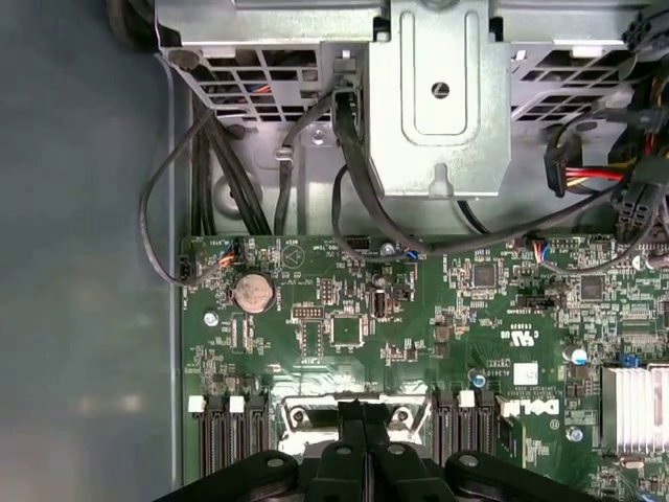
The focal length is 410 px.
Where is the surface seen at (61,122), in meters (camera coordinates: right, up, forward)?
(-0.086, 0.042, 0.129)

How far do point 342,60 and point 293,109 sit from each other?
59 millimetres

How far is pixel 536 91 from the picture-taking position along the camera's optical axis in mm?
184

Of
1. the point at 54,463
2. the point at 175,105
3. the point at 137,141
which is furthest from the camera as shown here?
the point at 175,105

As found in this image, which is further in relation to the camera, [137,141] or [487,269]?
[487,269]

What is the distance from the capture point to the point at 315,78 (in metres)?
0.171

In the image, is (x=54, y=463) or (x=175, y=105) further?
(x=175, y=105)

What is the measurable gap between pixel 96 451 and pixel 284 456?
0.086 m

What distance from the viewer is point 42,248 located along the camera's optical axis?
0.120 metres

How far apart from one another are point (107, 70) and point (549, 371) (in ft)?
0.820

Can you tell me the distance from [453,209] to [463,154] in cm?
9.8

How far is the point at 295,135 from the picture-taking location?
226mm

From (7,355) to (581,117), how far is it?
0.246m

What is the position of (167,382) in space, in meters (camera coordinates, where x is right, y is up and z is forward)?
(-0.085, -0.064, 0.211)

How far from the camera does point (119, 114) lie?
0.164m

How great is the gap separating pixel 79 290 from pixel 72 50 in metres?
0.079

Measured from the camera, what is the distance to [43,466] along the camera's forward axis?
119 mm

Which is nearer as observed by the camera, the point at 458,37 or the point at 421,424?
the point at 458,37

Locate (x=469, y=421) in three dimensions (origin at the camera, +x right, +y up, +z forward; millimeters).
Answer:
(71, -87, 217)

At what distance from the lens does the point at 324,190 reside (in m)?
0.234

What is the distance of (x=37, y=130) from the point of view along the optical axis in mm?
118

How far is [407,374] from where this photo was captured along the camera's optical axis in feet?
0.724

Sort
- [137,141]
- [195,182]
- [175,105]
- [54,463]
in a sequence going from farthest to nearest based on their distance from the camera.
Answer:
[195,182] → [175,105] → [137,141] → [54,463]
